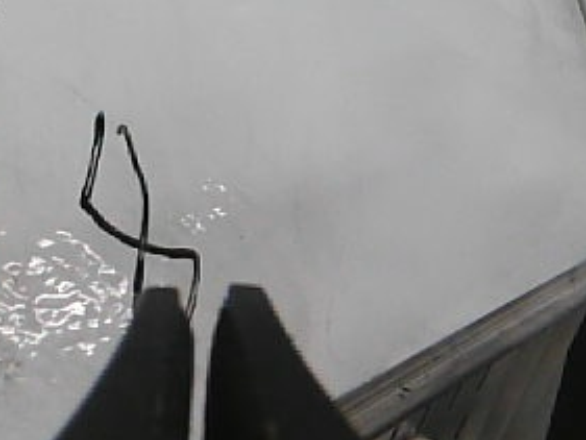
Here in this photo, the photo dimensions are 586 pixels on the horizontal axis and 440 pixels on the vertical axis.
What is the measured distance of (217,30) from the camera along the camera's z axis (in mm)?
404

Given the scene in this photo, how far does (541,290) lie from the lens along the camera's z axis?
22.66 inches

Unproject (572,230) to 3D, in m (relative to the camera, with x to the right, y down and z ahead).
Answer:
(0.160, 0.004, 0.618)

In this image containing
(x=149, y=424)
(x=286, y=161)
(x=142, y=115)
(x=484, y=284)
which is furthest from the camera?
(x=484, y=284)

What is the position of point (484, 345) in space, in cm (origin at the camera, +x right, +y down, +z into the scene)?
(9.0, 5.8, 51.3)

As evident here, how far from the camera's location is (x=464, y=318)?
512 millimetres

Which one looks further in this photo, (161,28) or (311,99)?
(311,99)

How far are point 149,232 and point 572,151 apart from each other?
35.2 cm

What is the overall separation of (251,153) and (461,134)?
16.7 cm

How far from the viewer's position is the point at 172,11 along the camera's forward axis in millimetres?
384

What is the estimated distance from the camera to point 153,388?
0.090 metres

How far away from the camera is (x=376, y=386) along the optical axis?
446mm

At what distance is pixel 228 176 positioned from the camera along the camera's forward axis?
1.298 ft

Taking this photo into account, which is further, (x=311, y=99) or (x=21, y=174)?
(x=311, y=99)

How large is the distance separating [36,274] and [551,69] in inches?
15.87

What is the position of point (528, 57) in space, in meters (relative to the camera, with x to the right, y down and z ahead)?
(0.137, -0.095, 0.608)

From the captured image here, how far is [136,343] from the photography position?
3.90 inches

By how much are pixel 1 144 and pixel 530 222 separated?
0.346m

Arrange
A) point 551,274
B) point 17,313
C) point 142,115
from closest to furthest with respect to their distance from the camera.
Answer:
point 17,313 → point 142,115 → point 551,274

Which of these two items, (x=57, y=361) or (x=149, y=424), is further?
(x=57, y=361)

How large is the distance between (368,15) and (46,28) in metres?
0.198

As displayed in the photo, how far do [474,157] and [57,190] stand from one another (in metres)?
0.274

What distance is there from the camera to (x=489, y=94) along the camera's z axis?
56.7 cm
